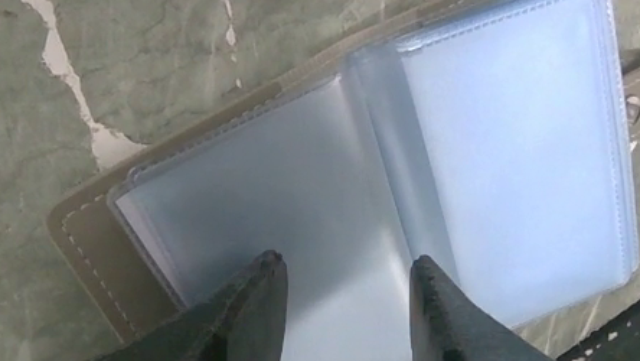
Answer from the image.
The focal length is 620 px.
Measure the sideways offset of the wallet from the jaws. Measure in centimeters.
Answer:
right by 2.2 cm
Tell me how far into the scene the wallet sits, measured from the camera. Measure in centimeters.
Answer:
16.3 cm
